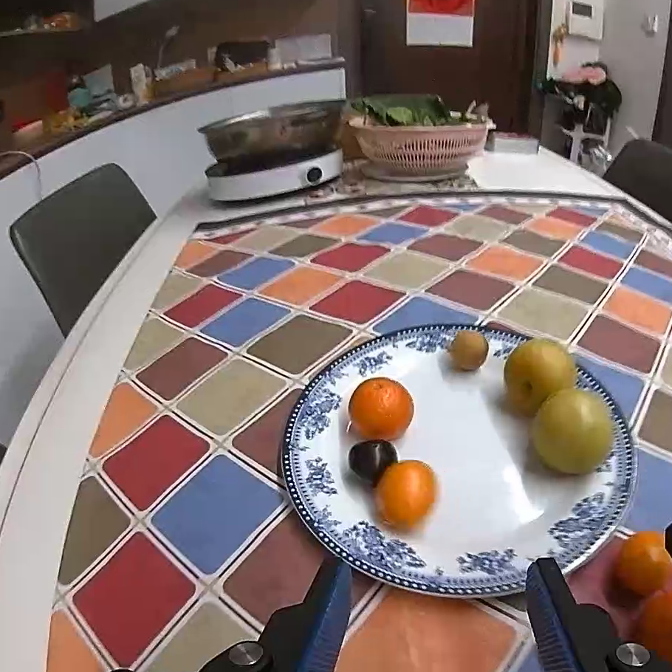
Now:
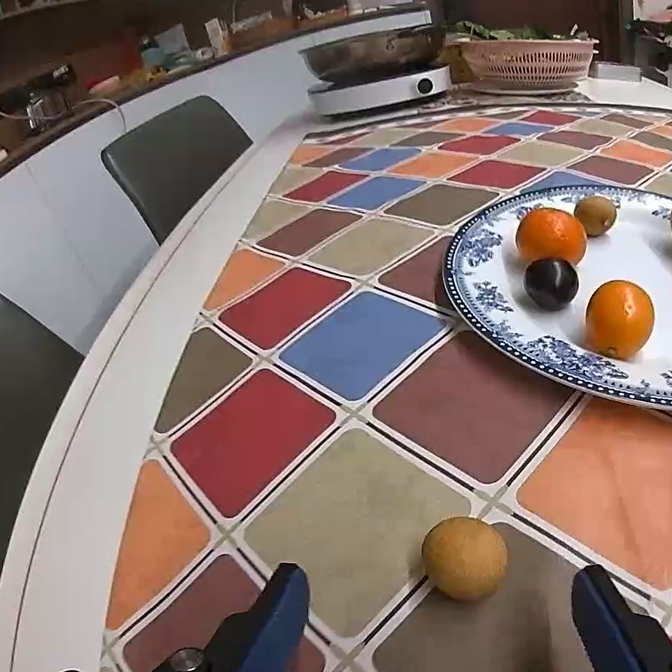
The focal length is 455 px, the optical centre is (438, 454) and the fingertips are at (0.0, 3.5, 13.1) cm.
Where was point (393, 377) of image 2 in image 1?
[238, 554]
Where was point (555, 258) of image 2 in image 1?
[375, 441]
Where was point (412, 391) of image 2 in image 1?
[251, 572]
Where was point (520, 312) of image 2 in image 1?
[344, 493]
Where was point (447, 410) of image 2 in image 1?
[278, 595]
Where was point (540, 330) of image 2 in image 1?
[357, 515]
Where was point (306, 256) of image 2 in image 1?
[176, 402]
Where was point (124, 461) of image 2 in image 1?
[37, 608]
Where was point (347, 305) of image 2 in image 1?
[205, 470]
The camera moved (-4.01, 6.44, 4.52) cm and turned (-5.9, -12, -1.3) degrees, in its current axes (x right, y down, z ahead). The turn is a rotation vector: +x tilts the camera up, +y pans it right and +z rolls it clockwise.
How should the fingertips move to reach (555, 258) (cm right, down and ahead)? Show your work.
Same point in image 1: (375, 441)
Lens distortion: too large to triangulate
Depth ≈ 20.8 cm
Right of the camera ≈ 5.9 cm
Down from the camera ≈ -9.8 cm
Offset = (right, down, depth) - fingertips = (5.9, -9.8, 20.8) - (0.0, 3.5, 13.1) = (5.9, -13.3, 7.7) cm
Would the fingertips close on that exact spot? no
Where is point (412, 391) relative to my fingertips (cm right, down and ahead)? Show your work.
Same point in image 1: (251, 572)
Lens distortion: too large to triangulate
Depth ≈ 20.2 cm
Right of the camera = (x - centre x) · depth / focal length = (412 - 438) · 20.2 / 455 = -1.2 cm
Down from the camera = (y - centre y) · depth / focal length = (391 - 454) · 20.2 / 455 = -2.8 cm
Offset = (right, down, depth) - fingertips = (-1.2, -2.8, 20.2) - (0.0, 3.5, 13.1) = (-1.2, -6.3, 7.1) cm
Would the fingertips close on that exact spot? no
